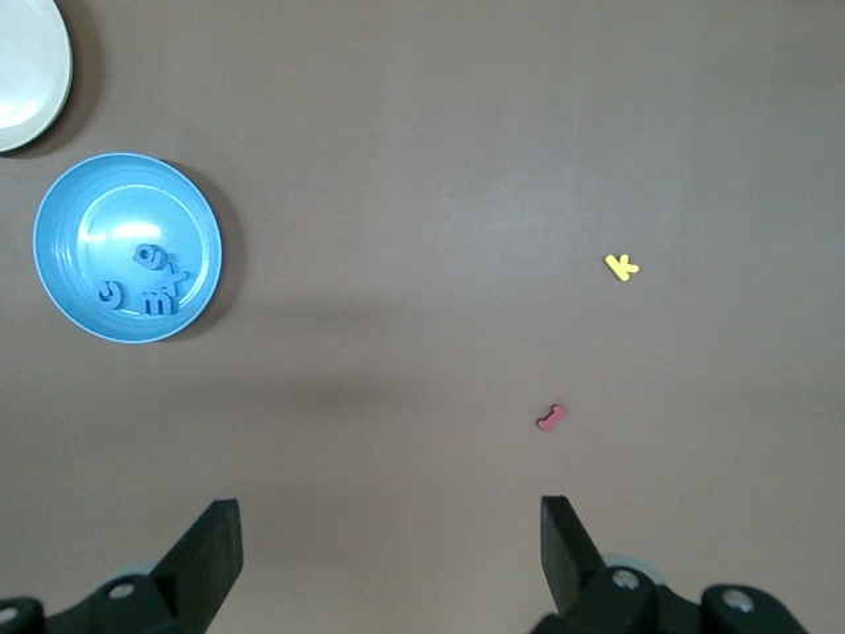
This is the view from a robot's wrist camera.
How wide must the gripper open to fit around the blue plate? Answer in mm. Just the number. 196
